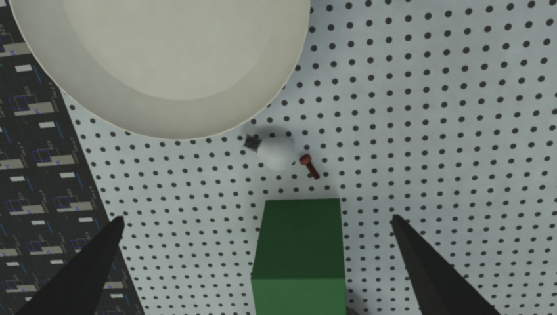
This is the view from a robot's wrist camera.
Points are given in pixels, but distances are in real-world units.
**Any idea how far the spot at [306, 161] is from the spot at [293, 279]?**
~0.090 m

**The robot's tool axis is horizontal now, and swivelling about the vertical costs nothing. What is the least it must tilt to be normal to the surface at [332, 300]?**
~90 degrees

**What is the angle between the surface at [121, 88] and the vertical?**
~56 degrees

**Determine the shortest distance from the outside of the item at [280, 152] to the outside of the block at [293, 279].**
~0.036 m

